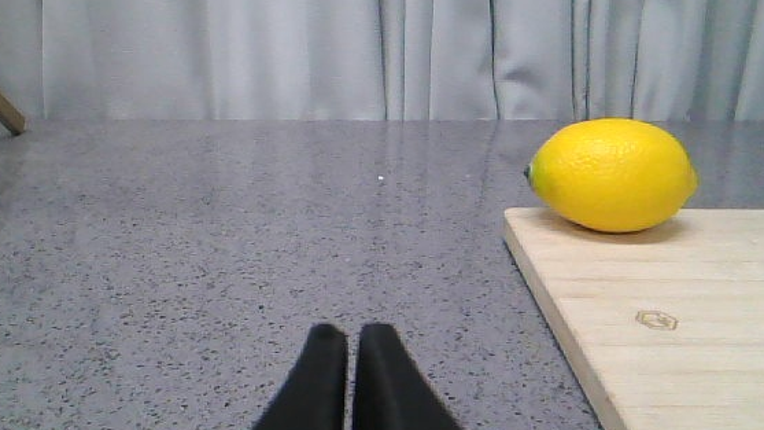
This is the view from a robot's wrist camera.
**Question:** If the robot's rightward approach in the camera view was meant to end in line with the lemon, which error did it make, overshot or stopped short?
**Answer:** stopped short

**Question:** A card covers exactly one half of the image, right or left. Which half must it be if the lemon is showing?
**Answer:** left

